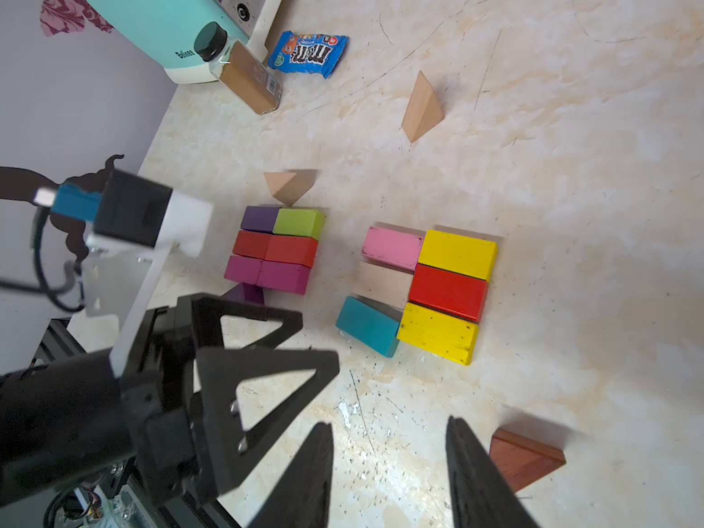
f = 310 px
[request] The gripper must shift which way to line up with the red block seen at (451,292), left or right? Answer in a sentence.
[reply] The answer is right.
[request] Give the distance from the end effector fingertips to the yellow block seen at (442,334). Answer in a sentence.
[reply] Distance is 15.7 cm.
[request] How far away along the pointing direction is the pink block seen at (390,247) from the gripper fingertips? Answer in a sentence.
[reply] That'd be 20.2 cm.
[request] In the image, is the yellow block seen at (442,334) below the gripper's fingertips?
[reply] No.
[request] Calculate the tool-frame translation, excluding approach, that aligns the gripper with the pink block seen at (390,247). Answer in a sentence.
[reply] Move the gripper 0.1 cm right and 2.9 cm down.
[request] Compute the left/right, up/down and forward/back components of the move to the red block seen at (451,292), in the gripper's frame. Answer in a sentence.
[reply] The fingertips will meet the red block seen at (451,292) after a gripper-frame move of 5.1 cm right, 4.6 cm down and 15.4 cm forward.
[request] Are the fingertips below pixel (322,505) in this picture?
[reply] No.
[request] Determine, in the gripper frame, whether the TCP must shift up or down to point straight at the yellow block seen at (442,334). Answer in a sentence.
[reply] The gripper should go down.
